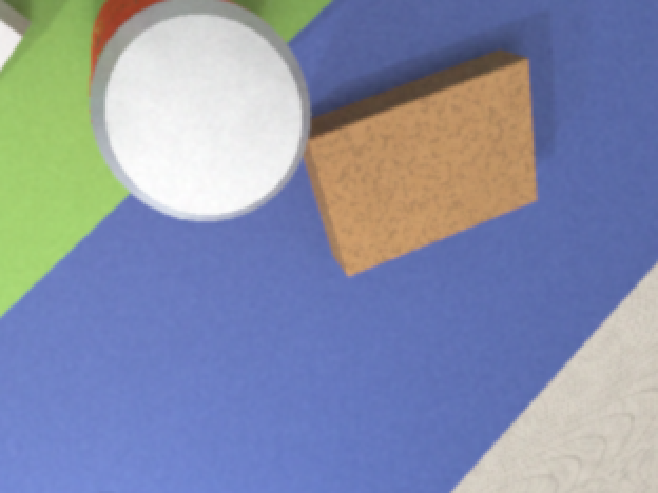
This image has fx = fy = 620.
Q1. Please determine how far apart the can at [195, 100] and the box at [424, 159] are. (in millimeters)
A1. 163

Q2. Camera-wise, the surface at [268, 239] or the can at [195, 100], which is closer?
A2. can at [195, 100]

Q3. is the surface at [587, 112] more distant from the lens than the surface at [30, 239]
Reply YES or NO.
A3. YES

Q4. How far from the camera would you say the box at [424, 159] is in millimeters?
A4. 329

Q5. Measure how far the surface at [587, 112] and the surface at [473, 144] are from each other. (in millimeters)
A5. 97

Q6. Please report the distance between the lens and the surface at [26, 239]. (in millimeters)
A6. 314

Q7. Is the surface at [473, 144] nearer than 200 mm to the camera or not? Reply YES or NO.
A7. NO

